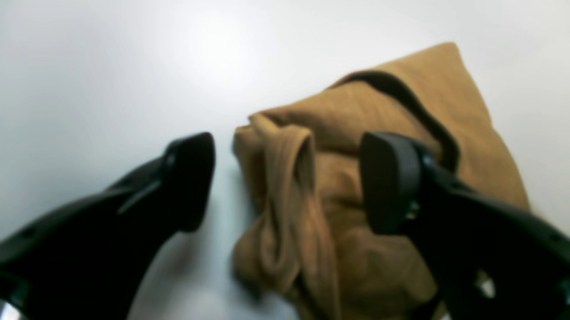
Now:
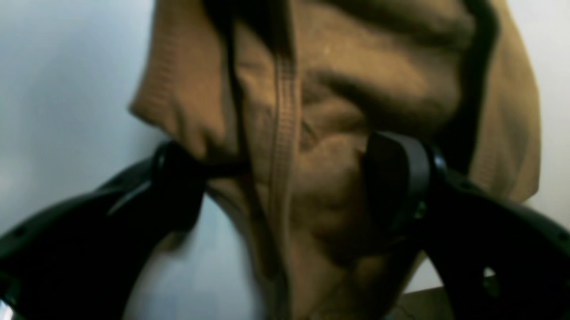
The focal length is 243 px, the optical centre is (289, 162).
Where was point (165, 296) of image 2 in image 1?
out of view
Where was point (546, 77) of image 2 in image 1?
[550, 105]
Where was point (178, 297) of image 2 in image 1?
out of view
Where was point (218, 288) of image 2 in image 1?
out of view
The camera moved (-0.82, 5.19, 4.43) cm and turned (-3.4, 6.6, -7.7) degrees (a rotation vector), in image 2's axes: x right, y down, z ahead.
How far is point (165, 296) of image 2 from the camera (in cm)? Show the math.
In image 1: out of view, so can't triangulate
Depth by eye ≈ 12.2 cm
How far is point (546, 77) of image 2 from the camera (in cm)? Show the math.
In image 1: (550, 105)
Lens distortion: too large to triangulate
Depth by eye ≈ 27.0 cm
